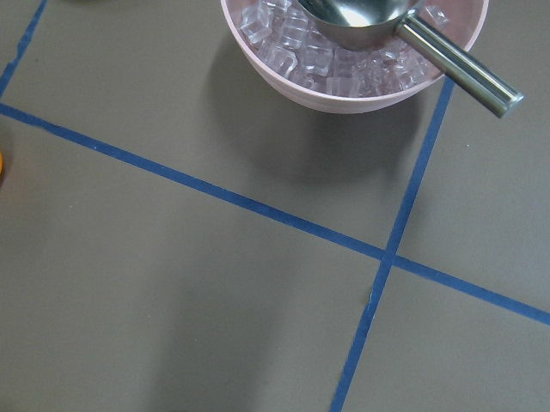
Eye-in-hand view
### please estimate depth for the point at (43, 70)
382 mm

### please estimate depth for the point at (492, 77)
251 mm

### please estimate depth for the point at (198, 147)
369 mm

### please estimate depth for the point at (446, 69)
266 mm

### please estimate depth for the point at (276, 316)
345 mm

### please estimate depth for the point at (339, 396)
335 mm

